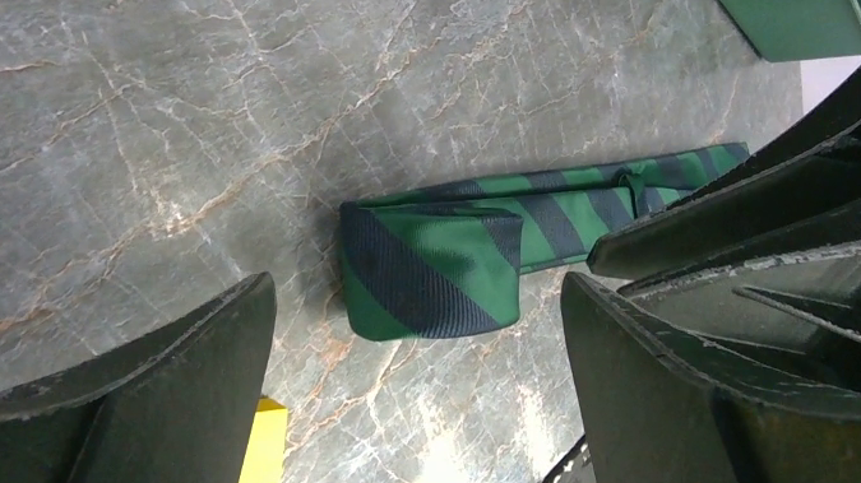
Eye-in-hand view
In the camera view, does sliding the dark green-and-navy plaid fabric necktie away from the yellow block at 259,477 mean moving it left or right? right
With pixel x growing to the right, is the x of the dark green-and-navy plaid fabric necktie minus the x of the yellow block at 259,477 positive or negative? positive
